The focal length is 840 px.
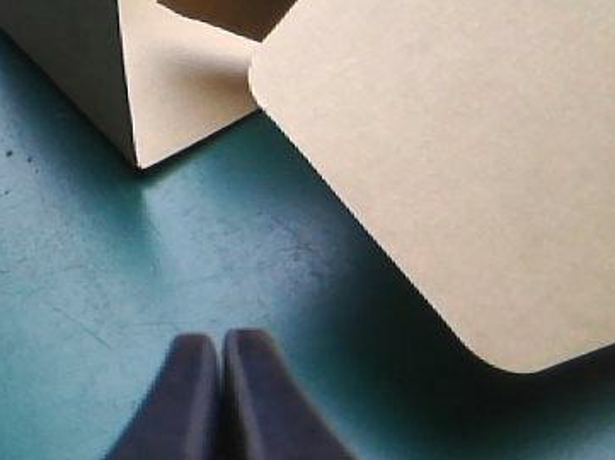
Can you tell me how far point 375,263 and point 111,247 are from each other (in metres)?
0.102

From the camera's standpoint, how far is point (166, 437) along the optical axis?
0.289 feet

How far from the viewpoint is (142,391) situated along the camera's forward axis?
0.937 feet

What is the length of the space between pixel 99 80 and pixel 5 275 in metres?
0.088

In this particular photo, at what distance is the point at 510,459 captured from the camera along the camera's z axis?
276mm

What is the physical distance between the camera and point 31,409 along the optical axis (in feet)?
0.919

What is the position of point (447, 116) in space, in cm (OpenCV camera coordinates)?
(4.5, -3.7, 28.0)

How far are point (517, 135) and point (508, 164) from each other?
0.035ft

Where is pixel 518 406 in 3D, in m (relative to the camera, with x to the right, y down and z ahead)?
(0.067, 0.056, 0.287)

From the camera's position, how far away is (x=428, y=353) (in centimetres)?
29.9

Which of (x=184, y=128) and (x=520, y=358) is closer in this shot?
(x=520, y=358)

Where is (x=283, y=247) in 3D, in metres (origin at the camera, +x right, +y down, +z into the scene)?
(-0.009, 0.007, 0.326)

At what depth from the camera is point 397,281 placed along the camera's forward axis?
1.040ft

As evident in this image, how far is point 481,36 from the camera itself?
0.956 ft

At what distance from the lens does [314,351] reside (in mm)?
297

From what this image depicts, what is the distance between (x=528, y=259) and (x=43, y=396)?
6.41 inches

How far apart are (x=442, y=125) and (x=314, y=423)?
0.199m

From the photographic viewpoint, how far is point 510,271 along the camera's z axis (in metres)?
0.256
